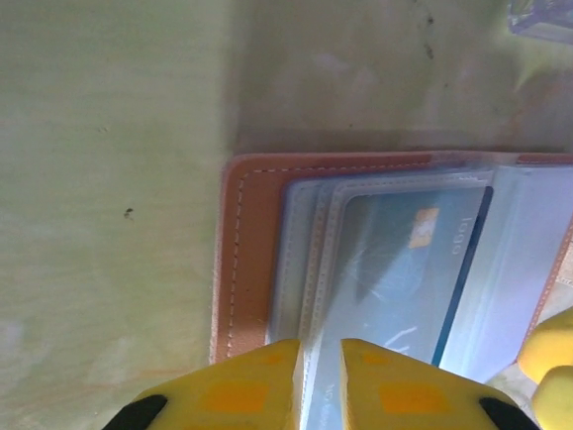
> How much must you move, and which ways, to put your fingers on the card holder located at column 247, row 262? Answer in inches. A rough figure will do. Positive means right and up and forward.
[-1, 1, 0]
